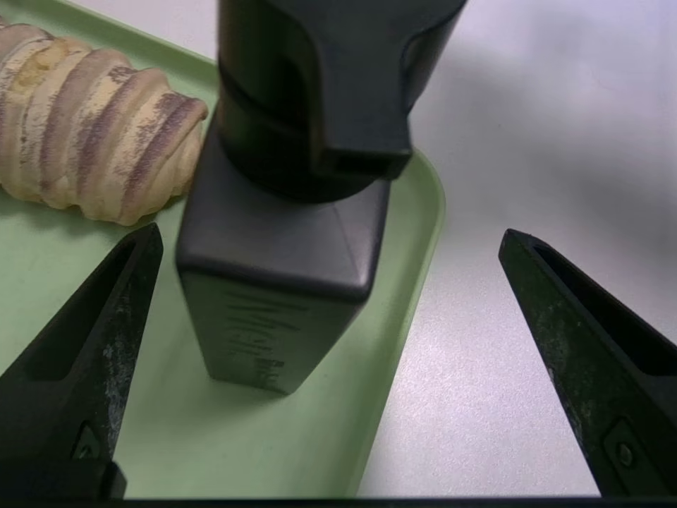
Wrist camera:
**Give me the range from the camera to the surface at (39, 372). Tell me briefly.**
The depth is 0.071 m.

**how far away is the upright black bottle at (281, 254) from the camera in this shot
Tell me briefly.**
It's roughly 0.072 m from the lens.

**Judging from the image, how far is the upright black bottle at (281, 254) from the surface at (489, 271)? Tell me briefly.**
0.151 m

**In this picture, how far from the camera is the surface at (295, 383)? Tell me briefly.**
0.140 m.

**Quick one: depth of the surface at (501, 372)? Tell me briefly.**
Somewhere near 0.184 m.

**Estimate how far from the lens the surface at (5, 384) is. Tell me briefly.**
About 0.067 m from the camera.

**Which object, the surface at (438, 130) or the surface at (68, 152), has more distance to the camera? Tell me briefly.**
The surface at (438, 130), I'd say.

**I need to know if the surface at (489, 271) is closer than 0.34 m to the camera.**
Yes.

